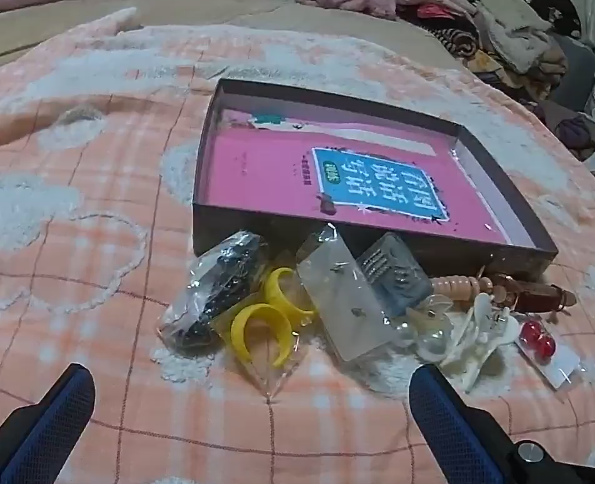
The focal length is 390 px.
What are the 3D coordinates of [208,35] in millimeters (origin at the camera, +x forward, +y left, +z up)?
(666, 162, 409)

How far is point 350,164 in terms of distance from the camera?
14.22 inches

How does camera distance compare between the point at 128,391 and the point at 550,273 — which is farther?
the point at 550,273

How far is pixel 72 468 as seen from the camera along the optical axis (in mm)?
139

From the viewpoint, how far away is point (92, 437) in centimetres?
15.2

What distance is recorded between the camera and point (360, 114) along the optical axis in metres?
0.429

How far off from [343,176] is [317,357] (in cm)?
17.9

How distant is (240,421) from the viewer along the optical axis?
0.583ft

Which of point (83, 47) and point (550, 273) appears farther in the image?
point (83, 47)

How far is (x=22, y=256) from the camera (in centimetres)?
20.9

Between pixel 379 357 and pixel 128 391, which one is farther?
pixel 379 357

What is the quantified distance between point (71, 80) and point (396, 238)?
46.8 centimetres

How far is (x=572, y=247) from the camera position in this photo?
0.364m

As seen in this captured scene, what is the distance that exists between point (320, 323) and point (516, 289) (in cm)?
16.1

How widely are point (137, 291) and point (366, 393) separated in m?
0.147

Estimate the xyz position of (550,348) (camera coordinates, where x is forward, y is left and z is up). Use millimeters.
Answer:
(239, -195, -76)

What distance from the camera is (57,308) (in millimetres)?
193
